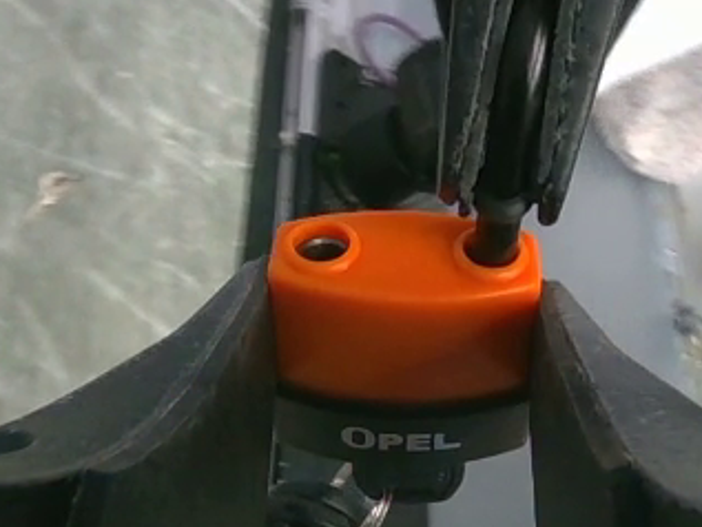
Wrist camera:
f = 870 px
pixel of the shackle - 521,67
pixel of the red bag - can't see any red bag
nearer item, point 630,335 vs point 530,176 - point 530,176
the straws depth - not visible
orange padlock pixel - 406,302
